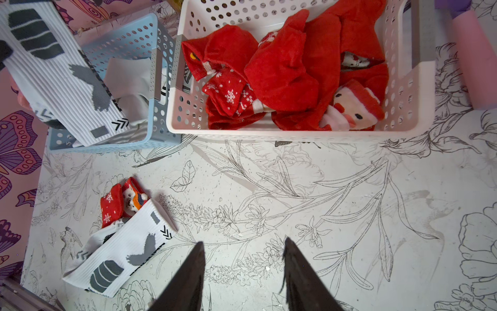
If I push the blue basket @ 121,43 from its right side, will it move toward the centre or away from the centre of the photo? away from the centre
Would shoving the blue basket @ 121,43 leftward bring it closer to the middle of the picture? no
